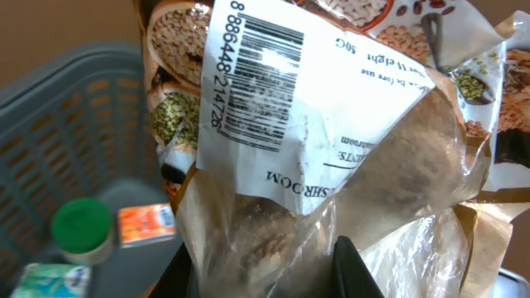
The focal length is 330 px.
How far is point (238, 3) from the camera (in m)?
0.068
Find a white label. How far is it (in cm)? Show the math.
Position in the image: (310, 89)
Opposite edges: (256, 195), (331, 24)
Apparent span = sqrt((331 - 256)**2 + (195 - 24)**2) = 187 px
True span ~ 4.3 cm
Depth = focal length * true span / apparent span = 330 * 4.3 / 187 = 7.6 cm
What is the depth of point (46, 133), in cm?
34.3
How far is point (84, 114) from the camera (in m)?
0.383
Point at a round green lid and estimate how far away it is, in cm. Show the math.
Position in the image: (80, 222)
Opposite edges: (66, 204), (97, 246)
Apparent span = sqrt((97 - 66)**2 + (246 - 204)**2) = 52 px
True span ~ 6.7 cm
Depth = focal length * true span / apparent span = 330 * 6.7 / 52 = 42.5 cm
